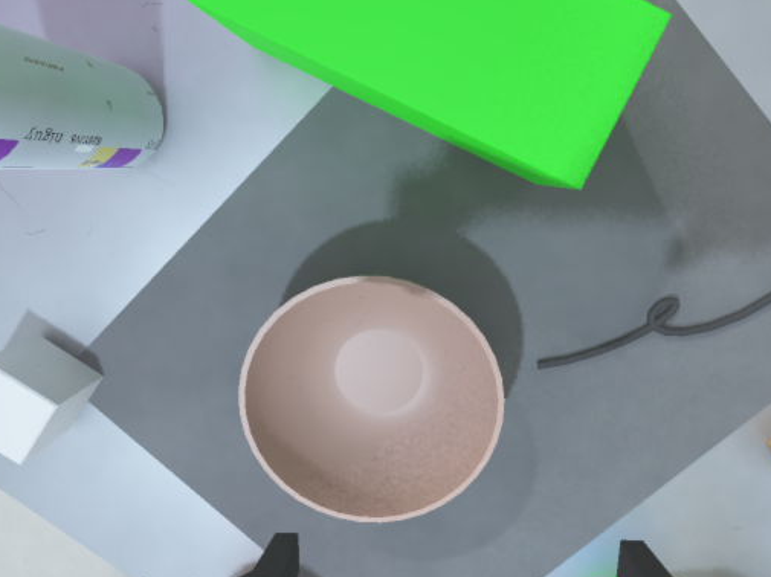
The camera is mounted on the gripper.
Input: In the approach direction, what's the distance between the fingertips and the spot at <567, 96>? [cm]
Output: 7.1
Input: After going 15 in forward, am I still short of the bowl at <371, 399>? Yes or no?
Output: No.
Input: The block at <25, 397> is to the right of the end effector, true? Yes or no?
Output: No.
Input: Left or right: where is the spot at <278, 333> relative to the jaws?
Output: left
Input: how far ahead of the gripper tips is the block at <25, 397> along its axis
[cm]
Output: 12.1
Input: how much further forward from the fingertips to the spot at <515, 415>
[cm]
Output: 16.3
